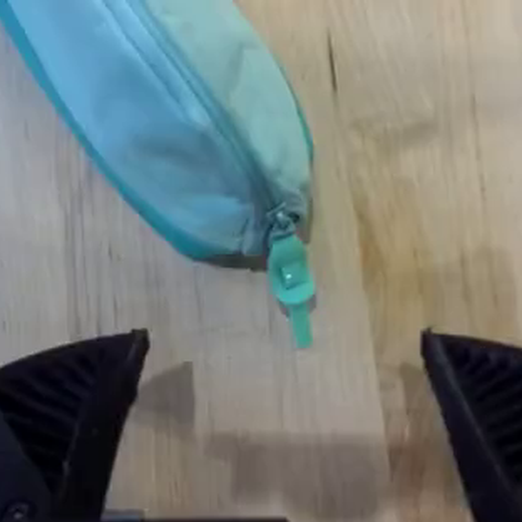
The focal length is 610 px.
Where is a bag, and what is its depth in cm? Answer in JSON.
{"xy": [156, 69], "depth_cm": 20.0}
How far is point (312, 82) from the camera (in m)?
0.297
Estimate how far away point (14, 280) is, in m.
0.283
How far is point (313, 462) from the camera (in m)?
0.275
